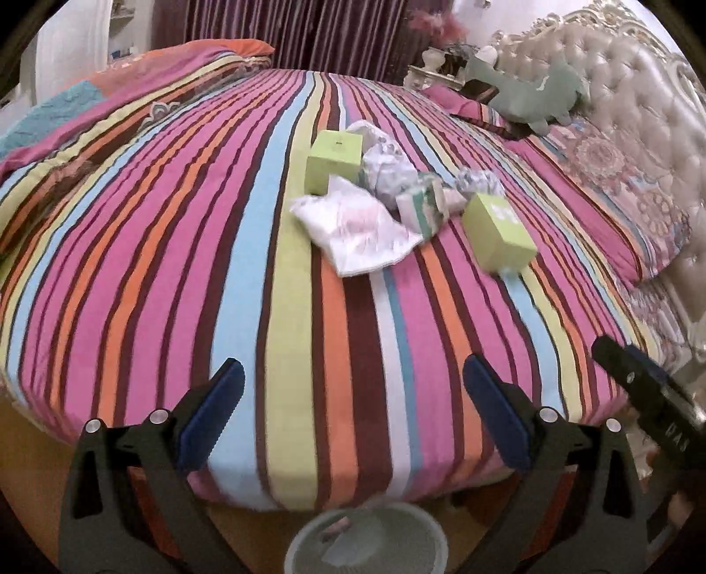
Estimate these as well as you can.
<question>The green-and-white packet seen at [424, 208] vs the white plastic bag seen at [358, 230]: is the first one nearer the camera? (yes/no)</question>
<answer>no</answer>
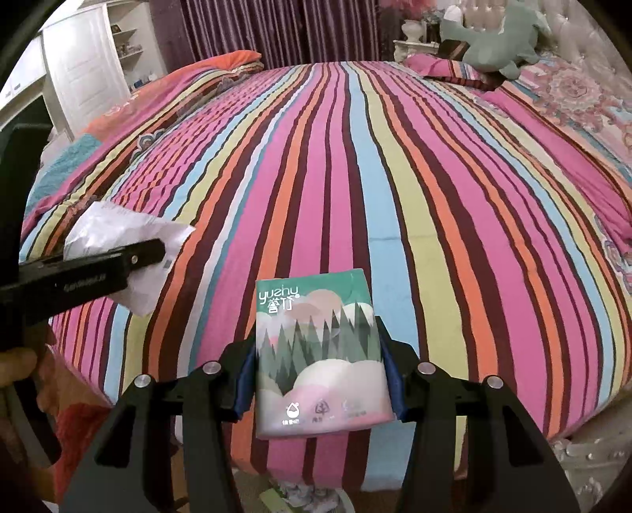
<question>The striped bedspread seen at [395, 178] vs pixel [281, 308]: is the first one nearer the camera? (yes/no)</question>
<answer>no</answer>
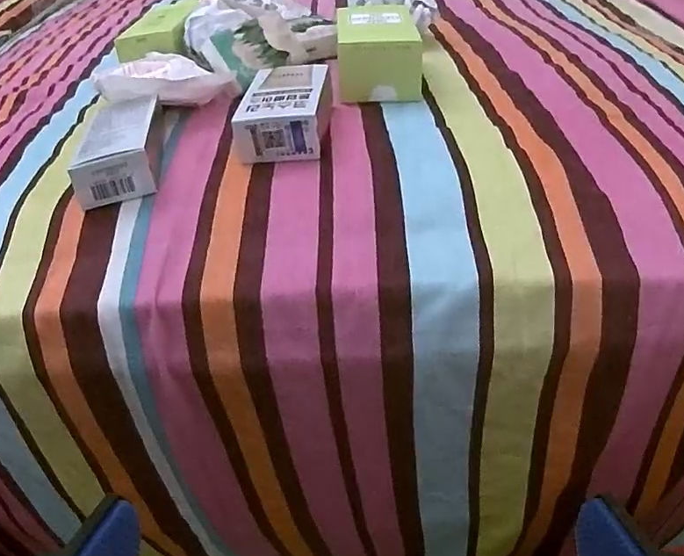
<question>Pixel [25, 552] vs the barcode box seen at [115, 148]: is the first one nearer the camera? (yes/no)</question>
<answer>no</answer>
